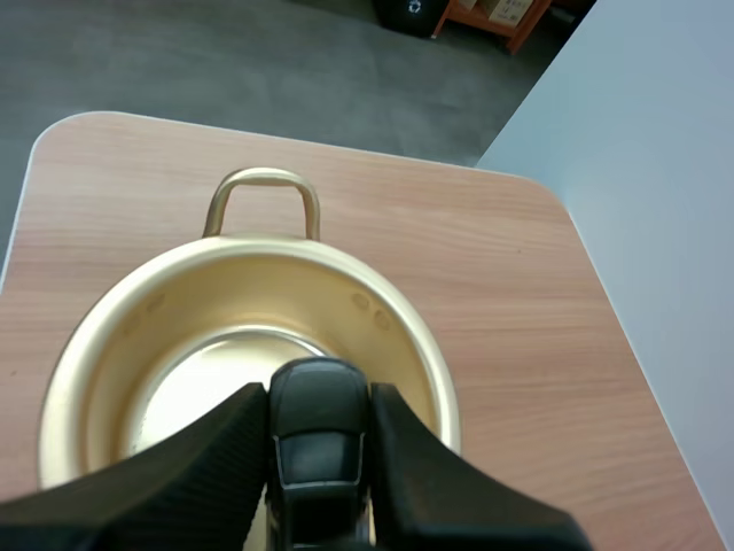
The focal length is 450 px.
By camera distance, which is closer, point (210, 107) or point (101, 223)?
point (101, 223)

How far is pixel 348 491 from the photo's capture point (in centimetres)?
9.7

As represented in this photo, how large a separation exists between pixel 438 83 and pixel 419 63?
139 millimetres

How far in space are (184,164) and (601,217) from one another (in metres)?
0.37

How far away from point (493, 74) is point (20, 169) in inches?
82.38

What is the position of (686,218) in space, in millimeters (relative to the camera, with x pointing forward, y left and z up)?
(345, -248, 48)

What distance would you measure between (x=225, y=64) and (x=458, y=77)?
3.685ft

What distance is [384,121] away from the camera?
176.0cm

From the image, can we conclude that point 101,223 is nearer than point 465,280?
Yes

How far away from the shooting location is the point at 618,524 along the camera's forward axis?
29.4 centimetres

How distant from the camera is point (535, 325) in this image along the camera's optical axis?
36.0 cm

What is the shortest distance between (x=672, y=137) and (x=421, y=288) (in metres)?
0.24

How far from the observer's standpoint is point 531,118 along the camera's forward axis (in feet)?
1.67

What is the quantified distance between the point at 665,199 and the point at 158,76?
1541 millimetres

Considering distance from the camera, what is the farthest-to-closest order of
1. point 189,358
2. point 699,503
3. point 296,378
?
point 699,503 > point 189,358 > point 296,378

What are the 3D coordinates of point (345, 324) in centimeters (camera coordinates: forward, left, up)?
(25.4, 1.4, -2.5)

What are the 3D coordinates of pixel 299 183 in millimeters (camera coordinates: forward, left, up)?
(221, 35, 48)

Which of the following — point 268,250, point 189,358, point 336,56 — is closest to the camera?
point 268,250

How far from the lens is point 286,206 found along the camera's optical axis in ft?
1.08

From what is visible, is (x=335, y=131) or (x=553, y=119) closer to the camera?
(x=553, y=119)

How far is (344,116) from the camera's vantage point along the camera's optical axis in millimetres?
1680

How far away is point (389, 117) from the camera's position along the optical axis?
178.2cm

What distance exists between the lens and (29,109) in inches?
47.37
